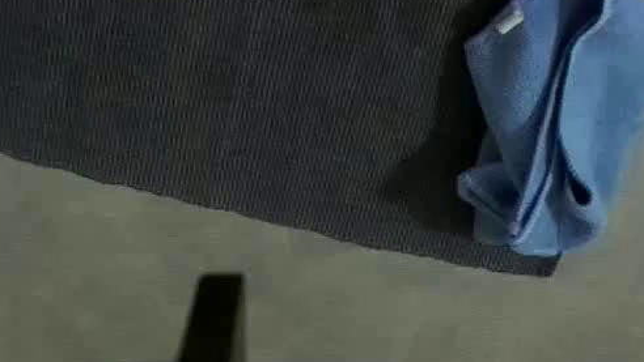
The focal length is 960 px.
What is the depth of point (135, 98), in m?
0.56
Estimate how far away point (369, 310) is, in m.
0.64
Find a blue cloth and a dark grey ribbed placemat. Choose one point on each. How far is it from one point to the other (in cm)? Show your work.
Blue cloth: pixel (576, 55), depth ≈ 48.0 cm
Dark grey ribbed placemat: pixel (122, 33), depth ≈ 53.3 cm
Offset across the image ≈ 24.0 cm
Depth offset = 53.3 - 48.0 = 5.3 cm
Total distance = sqrt(offset across the image^2 + depth offset^2) = sqrt(24.0^2 + 5.3^2) = 24.6 cm
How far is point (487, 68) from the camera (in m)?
0.50
